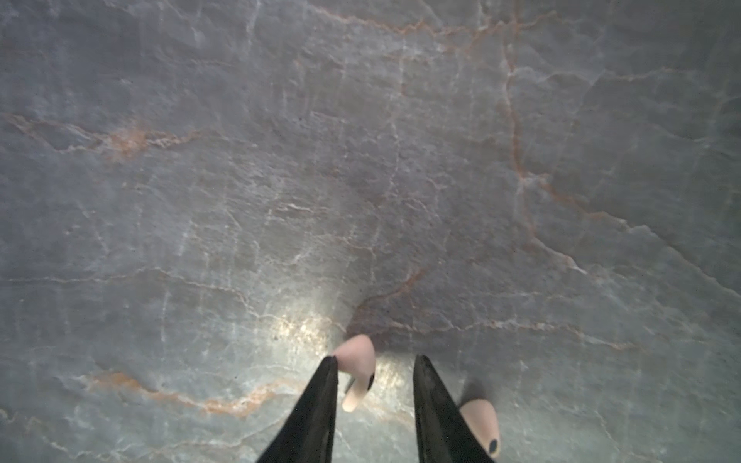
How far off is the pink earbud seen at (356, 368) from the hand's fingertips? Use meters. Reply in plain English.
0.008 m from the fingertips.

